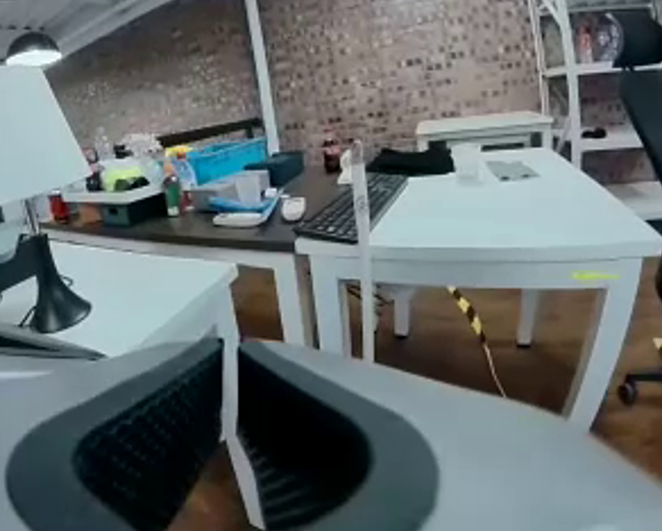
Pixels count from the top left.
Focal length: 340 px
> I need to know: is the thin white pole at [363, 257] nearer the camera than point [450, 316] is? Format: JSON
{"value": true}
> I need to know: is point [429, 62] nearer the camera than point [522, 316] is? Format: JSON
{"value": false}
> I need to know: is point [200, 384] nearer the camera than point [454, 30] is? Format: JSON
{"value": true}
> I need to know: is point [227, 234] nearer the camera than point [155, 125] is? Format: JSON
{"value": true}
